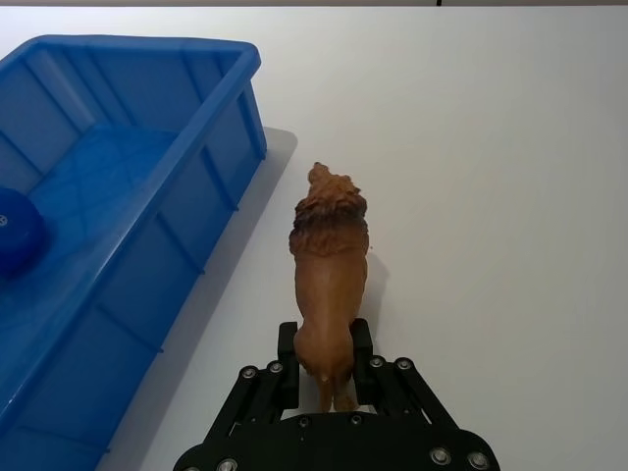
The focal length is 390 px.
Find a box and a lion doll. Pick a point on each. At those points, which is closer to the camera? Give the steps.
Box: pixel (147, 44), depth ≈ 23.9 cm
Lion doll: pixel (328, 266), depth ≈ 16.1 cm
Compare the depths: 16.1 < 23.9
Closer: lion doll
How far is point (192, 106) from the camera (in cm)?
26.5
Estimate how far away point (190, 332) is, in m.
0.20
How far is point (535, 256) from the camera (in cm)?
20.6
